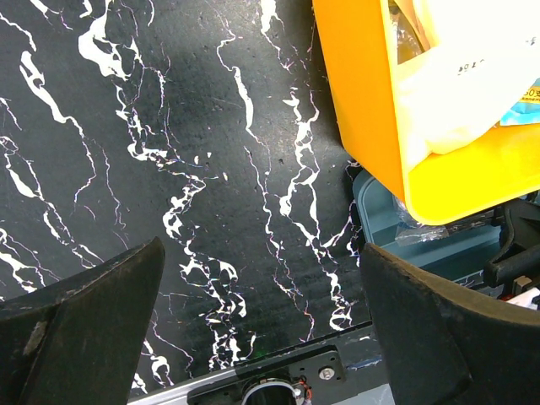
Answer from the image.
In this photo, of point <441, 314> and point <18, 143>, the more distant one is point <18, 143>.
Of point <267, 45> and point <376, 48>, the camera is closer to point <376, 48>.
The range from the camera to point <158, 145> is 27 cm.
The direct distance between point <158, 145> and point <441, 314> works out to 25 cm.
